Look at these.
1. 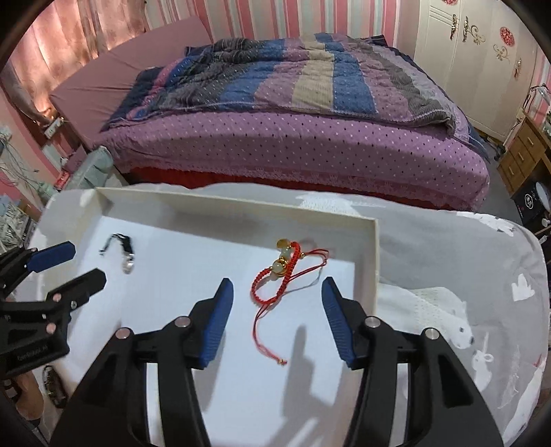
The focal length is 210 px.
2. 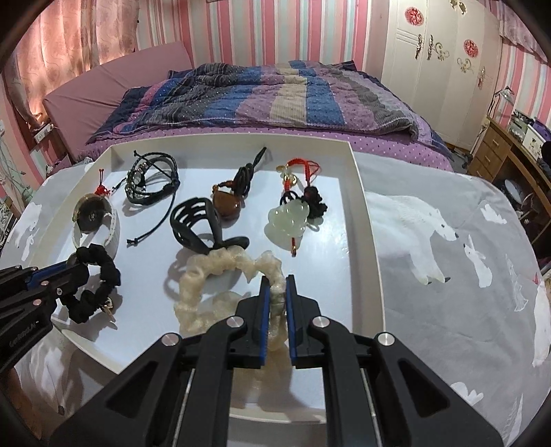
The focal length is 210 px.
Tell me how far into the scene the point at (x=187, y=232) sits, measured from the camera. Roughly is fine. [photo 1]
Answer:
It's 195mm away.
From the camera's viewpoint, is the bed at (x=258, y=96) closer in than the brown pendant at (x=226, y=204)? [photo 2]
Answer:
nope
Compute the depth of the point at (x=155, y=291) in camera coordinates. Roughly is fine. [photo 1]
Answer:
Close to 167mm.
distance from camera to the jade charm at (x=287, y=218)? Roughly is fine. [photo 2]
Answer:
Somewhere near 170mm.
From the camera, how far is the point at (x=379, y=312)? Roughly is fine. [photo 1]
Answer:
It's 144mm away.
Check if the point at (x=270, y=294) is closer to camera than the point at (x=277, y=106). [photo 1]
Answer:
yep
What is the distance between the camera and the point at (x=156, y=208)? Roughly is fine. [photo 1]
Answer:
Roughly 194mm from the viewpoint.
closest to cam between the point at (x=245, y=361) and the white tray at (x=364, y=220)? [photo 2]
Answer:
The closer one is the point at (x=245, y=361).
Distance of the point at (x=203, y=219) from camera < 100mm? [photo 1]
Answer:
nope
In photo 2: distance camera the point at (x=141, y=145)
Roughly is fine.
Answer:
Its depth is about 224mm.
